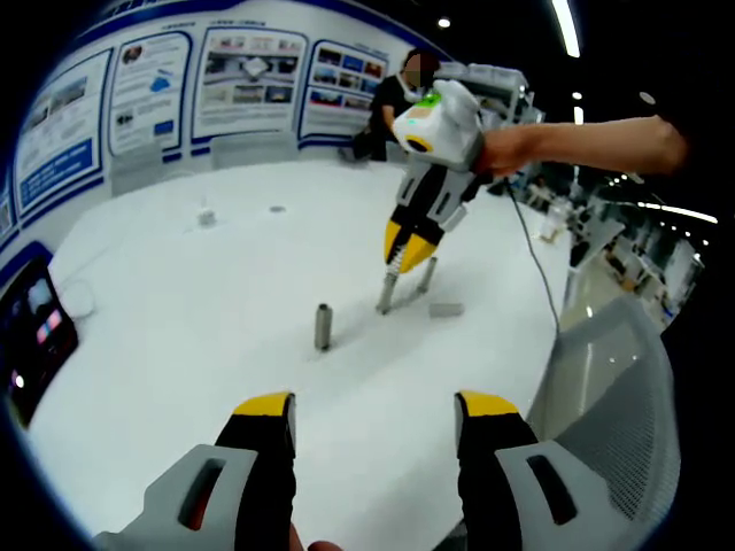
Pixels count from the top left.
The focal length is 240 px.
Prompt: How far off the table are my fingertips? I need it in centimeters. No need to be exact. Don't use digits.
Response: Ten centimetres

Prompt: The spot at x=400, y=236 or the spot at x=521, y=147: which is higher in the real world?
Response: The spot at x=521, y=147

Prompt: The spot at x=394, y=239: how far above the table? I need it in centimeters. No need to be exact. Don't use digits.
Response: Ten centimetres

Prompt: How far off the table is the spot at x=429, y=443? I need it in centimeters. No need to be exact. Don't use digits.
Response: Zero centimetres

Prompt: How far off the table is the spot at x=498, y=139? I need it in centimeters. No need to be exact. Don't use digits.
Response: Twenty-four centimetres

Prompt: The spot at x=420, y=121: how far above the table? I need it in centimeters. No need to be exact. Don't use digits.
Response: Twenty-two centimetres

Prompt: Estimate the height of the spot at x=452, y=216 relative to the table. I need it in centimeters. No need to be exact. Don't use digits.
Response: Fourteen centimetres

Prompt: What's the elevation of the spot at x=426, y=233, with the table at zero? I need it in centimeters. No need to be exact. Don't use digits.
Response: Twelve centimetres

